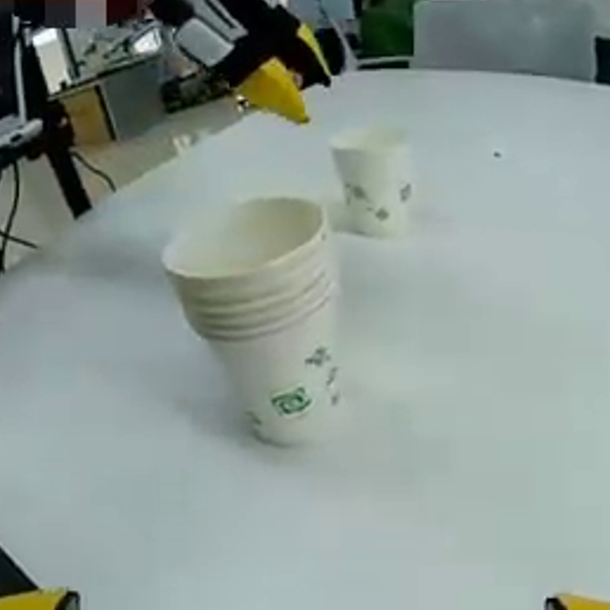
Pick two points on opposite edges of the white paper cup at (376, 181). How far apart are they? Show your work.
Real size ≈ 5.5 cm
Edge pixels: (343, 186), (409, 178)
Apparent size = √((409 - 343)² + (186 - 178)²) = 66 px
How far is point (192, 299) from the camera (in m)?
0.20
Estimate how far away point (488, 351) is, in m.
0.29
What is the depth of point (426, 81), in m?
0.92
